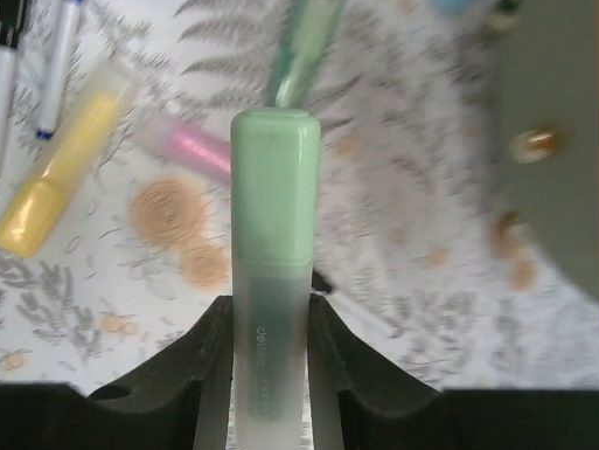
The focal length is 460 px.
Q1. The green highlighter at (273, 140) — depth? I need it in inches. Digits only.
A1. 4.7

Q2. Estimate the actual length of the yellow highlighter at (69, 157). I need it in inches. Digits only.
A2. 4.5

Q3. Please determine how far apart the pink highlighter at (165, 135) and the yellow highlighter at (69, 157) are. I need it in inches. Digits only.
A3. 2.1

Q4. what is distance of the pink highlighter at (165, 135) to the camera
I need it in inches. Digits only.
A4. 10.4

